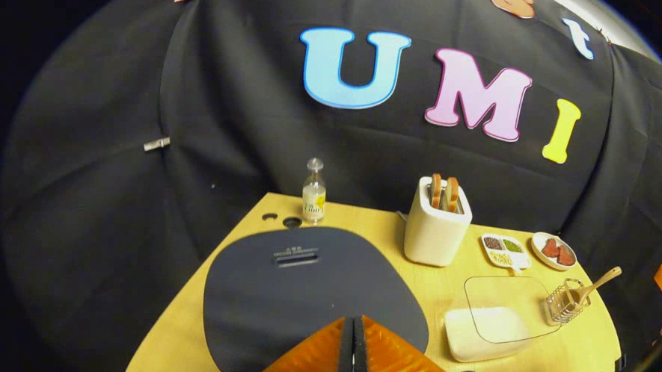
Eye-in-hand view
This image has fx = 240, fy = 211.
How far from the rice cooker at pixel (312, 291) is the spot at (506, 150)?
The actual distance between the spot at (506, 150) and the rice cooker at pixel (312, 291) is close to 32.9 in.
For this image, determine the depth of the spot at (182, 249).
The distance between the lens and the spot at (182, 249) is 33.5 in.
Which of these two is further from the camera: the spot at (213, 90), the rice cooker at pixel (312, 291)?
Between the spot at (213, 90) and the rice cooker at pixel (312, 291), the more distant from the lens is the spot at (213, 90).
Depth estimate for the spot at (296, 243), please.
The camera sees the spot at (296, 243) at a depth of 10.6 in.
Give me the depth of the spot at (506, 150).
The estimated depth of the spot at (506, 150) from the camera is 26.6 in.
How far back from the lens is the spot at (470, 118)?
The spot at (470, 118) lies at roughly 25.9 in from the camera.
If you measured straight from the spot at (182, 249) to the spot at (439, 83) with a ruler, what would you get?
The 3D distance between the spot at (182, 249) and the spot at (439, 83) comes to 47.2 in.
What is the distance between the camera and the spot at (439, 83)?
The spot at (439, 83) sits 24.9 in from the camera.
